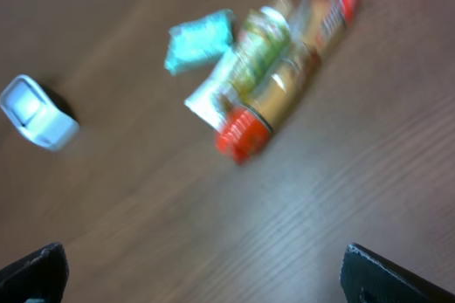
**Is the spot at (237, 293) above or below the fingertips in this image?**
below

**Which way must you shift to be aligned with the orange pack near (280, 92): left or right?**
right

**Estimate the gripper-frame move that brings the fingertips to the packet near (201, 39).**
left: 0.6 cm; up: 5.2 cm; forward: 44.6 cm

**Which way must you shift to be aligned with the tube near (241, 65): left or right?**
right

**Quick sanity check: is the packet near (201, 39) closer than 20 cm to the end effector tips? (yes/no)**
no

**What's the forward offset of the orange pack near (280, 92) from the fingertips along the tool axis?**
29.5 cm

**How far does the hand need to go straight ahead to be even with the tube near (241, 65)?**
30.6 cm

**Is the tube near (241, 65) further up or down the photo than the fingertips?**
up

